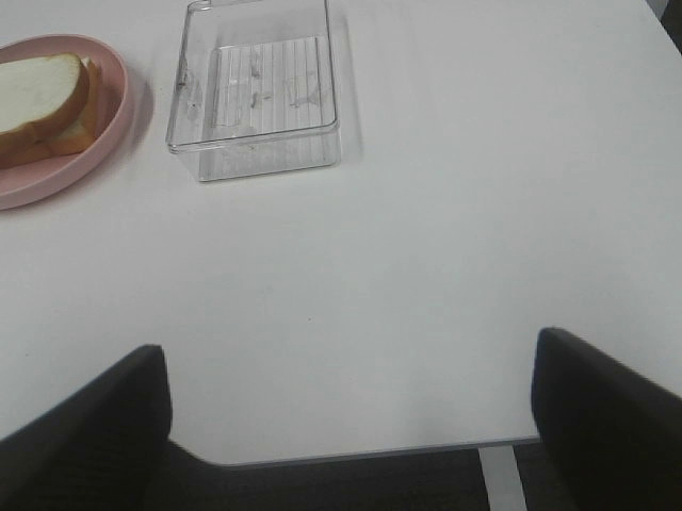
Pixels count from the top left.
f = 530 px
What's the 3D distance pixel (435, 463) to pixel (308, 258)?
16.2 centimeters.

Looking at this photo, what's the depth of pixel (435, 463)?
31.6 centimeters.

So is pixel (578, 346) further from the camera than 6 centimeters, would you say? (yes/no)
Yes.

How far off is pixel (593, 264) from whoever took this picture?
36.7 centimeters.

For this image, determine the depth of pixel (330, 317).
36.6 centimeters.

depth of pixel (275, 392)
34.2 centimeters.

